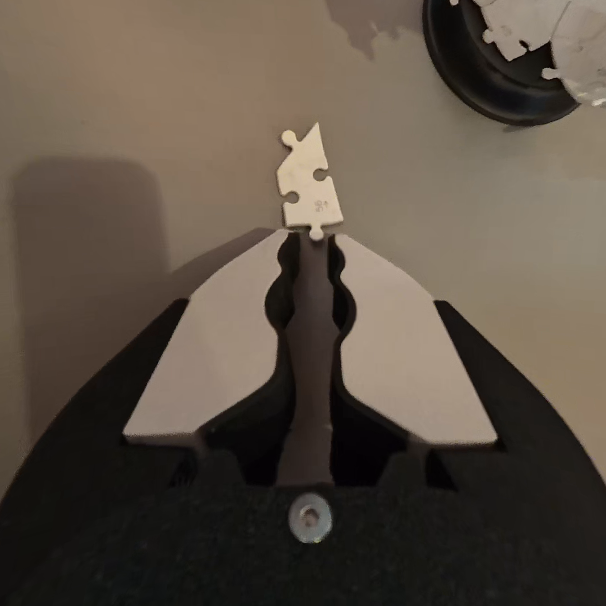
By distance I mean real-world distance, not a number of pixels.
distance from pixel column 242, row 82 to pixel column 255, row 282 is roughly 9 cm
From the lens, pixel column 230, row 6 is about 14 cm away.
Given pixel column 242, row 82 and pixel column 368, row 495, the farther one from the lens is pixel column 242, row 82.
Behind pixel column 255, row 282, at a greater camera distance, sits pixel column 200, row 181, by 4 cm.
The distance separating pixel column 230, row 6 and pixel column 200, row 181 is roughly 8 cm.
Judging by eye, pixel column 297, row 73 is 14 cm from the camera.
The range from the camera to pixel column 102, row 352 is 14 cm.
